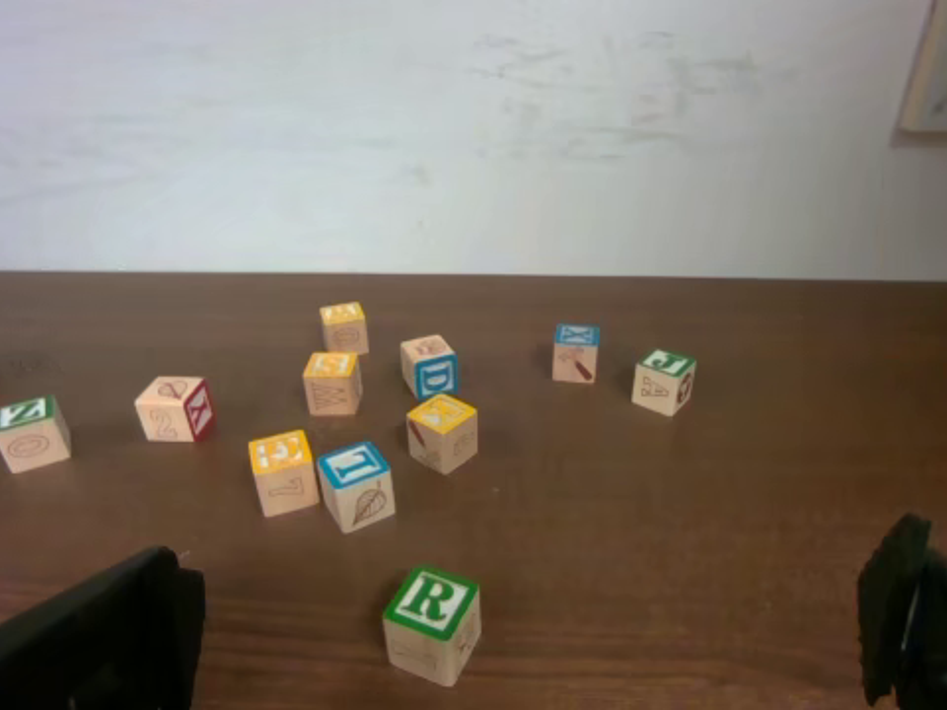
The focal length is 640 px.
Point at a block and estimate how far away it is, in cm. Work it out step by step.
Pixel: (433, 620)
Opposite edges: (412, 673), (452, 574)
Apparent size = √((452 − 412)² + (673 − 574)²) = 107 px
True size ≈ 4.2 cm
Distance from the camera = focal length × true size ÷ apparent size = 640 × 4.2 ÷ 107 = 25.1 cm
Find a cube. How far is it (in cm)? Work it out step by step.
Pixel: (354, 470)
Opposite edges: (344, 447), (370, 524)
Apparent size = √((370 − 344)² + (524 − 447)²) = 81 px
True size ≈ 4.2 cm
Distance from the camera = focal length × true size ÷ apparent size = 640 × 4.2 ÷ 81 = 33.2 cm
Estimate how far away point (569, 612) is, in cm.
29.0
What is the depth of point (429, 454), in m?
0.37
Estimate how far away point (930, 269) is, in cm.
61.6
